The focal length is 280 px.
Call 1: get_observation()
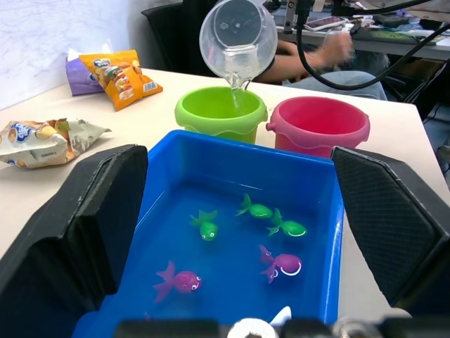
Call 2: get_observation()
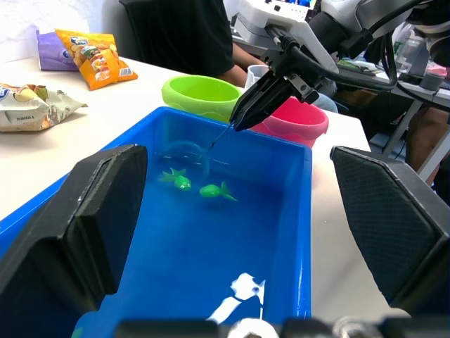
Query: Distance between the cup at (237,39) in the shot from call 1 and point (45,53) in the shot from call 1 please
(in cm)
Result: 56.6cm
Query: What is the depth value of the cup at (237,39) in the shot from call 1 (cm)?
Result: 39.5cm
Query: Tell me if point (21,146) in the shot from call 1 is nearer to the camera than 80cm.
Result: yes
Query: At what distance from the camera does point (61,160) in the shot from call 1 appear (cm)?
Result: 40.8cm
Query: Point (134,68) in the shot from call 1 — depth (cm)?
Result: 62.4cm
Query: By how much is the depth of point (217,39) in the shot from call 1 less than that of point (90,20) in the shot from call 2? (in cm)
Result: 39.0cm
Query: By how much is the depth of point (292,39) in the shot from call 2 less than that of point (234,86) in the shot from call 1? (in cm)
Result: 16.3cm
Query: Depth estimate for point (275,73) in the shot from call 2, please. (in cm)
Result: 26.1cm
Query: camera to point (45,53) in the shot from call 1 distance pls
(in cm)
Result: 69.2cm
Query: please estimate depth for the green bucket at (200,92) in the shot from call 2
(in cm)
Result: 44.9cm
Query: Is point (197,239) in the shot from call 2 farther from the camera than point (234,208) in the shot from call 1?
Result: no
